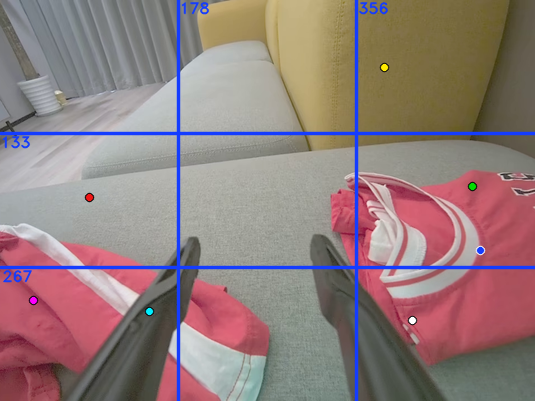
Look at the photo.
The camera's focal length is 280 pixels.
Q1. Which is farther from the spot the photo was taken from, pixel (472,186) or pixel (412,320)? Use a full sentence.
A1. Of pixel (472,186) and pixel (412,320), the more remote from the camera is pixel (472,186).

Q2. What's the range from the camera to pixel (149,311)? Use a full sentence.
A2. The camera sees pixel (149,311) at a depth of 7.1 centimeters.

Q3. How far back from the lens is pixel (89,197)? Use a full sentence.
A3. Pixel (89,197) sits 40.1 centimeters from the camera.

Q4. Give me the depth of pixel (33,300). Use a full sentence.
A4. The camera sees pixel (33,300) at a depth of 20.3 centimeters.

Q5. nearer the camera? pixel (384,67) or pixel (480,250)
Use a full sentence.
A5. From the camera's viewpoint, the closer of pixel (384,67) and pixel (480,250) is pixel (480,250).

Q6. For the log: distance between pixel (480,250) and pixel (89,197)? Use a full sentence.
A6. The segment joining pixel (480,250) and pixel (89,197) has a length of 47.2 centimeters.

